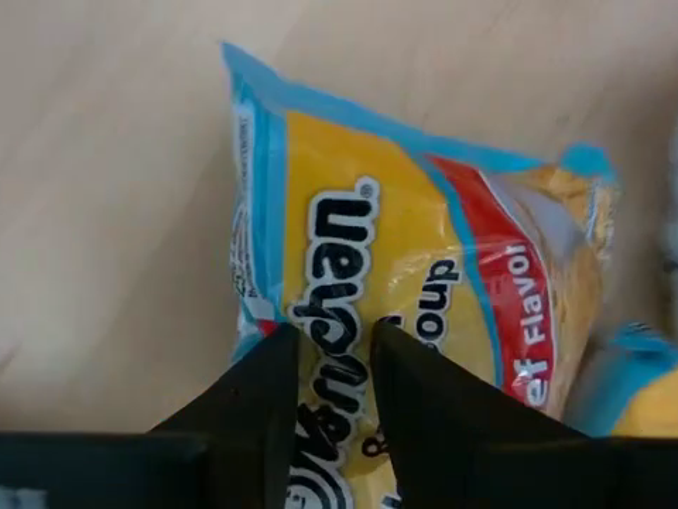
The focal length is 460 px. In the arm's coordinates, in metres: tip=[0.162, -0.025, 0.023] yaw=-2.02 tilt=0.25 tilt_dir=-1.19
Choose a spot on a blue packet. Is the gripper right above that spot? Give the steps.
Blue packet: pixel (428, 269)
Spot straight below the gripper: (332, 339)
Offset right in the image ≈ 0.020 m
Offset up in the image ≈ 0.018 m
Image right, in the arm's axes = (cos(yaw), sin(yaw)) = (cos(-2.02), sin(-2.02)) = (-0.434, -0.901)
Image up, in the arm's axes = (-sin(yaw), cos(yaw)) = (0.901, -0.434)
Move = offset right × image right + offset up × image up = 0.020 × (-0.434, -0.901) + 0.018 × (0.901, -0.434) = (0.008, -0.026) m
New position = tip + move = (0.162, -0.025) + (0.008, -0.026) = (0.170, -0.051) m
Distance to move = √(0.008² + (-0.026)²) = 0.027 m
Lined up (within 0.02 m)? 0.027 ≥ 0.02, so no
